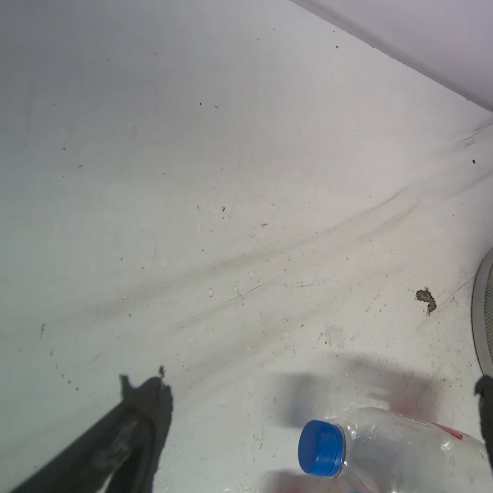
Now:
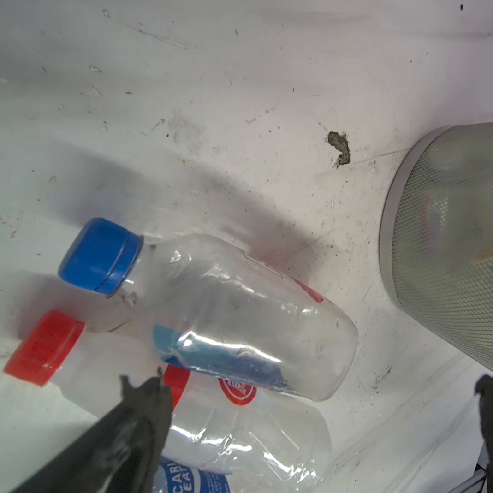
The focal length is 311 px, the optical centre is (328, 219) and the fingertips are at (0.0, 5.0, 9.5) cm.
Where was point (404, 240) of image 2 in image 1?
out of view
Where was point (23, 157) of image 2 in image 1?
[260, 391]
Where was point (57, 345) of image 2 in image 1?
out of view
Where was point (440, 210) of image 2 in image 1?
out of view
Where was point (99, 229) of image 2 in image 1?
[321, 429]
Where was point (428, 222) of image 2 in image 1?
out of view
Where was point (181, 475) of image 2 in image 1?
out of view
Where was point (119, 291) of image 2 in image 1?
[340, 472]
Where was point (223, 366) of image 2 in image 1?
out of view
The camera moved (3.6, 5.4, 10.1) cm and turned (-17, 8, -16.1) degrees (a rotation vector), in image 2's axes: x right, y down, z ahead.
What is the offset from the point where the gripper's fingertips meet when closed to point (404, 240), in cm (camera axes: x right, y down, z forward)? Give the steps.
Match in image 1: out of view, so can't triangulate
Depth by eye ≈ 29.1 cm
Right of the camera ≈ 7.2 cm
Down from the camera ≈ 1.8 cm
Offset = (right, down, depth) − fingertips = (7.2, 1.8, 29.1) − (0.0, 5.0, 9.5) = (7.2, -3.2, 19.6) cm
Between the fingers? no
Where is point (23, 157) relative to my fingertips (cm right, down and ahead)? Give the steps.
Match in image 1: (260, 391)
Lens distortion: small
Without the rotation = (260, 391) rotated by (17, -8, 16.1) degrees = (191, 262)
Disparity in x = 191 − 23 = 168 px
Pixels from centre = 191 − 328 = -137 px
Depth = (focal length × move right − pixels from centre × move ahead) ÷ disparity = (311 × 3.6 − (-137) × 10.1) ÷ 168 = (1119.6 − (-1383.7)) ÷ 168 = 2503.3 ÷ 168 = 14.9 cm
Right of the camera ≈ -14.6 cm
Down from the camera ≈ -2.8 cm
Offset = (right, down, depth) − fingertips = (-14.6, -2.8, 14.9) − (0.0, 5.0, 9.5) = (-14.6, -7.8, 5.4) cm
Between the fingers? no
